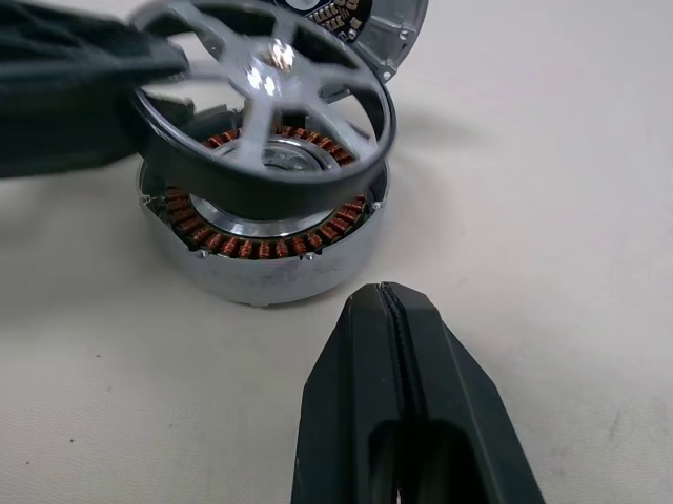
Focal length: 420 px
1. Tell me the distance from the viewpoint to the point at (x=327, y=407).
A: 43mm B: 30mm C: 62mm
C: 62mm
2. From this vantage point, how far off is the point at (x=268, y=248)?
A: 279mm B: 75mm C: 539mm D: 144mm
D: 144mm
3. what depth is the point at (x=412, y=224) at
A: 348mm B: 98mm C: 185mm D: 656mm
C: 185mm
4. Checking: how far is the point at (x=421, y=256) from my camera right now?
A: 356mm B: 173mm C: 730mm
B: 173mm
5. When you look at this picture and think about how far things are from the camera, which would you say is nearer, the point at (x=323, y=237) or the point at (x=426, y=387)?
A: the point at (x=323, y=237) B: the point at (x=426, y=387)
B: the point at (x=426, y=387)
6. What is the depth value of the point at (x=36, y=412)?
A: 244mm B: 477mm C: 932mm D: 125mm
D: 125mm
